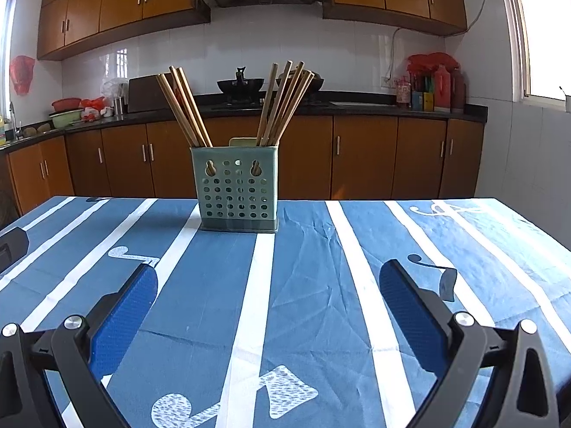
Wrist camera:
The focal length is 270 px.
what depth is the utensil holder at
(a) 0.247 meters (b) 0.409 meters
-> b
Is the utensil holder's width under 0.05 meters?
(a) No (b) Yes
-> a
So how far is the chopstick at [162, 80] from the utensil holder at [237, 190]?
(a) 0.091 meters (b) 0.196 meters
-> b
